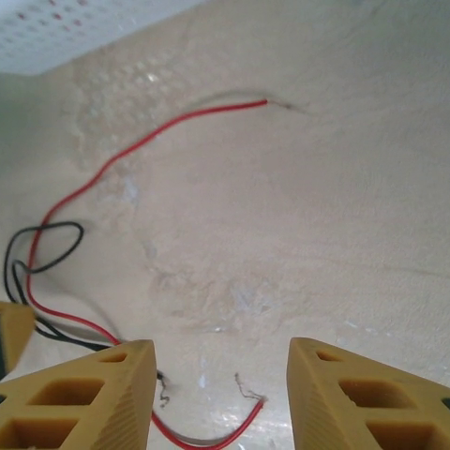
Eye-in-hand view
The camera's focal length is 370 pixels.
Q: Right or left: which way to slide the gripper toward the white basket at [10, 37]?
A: The answer is left.
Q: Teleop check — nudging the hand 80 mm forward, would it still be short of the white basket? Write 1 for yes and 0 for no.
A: 1
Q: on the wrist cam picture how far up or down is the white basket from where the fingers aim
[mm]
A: Nudge it 73 mm up.
